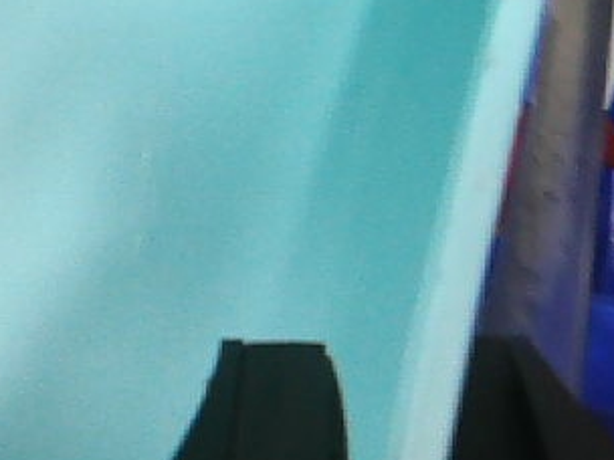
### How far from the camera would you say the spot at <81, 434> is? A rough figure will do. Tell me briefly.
Depth: 22 cm.

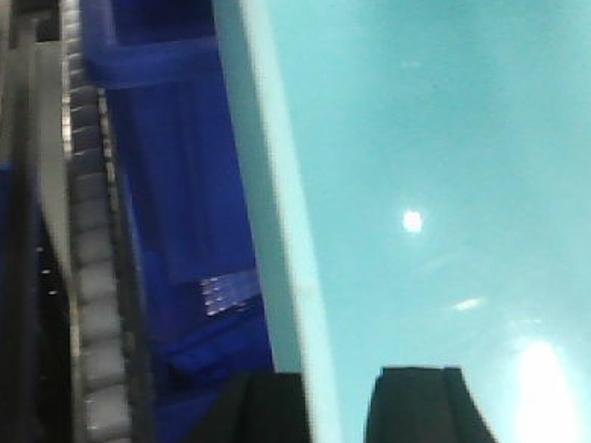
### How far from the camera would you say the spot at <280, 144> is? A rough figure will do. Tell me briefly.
Depth: 16 cm.

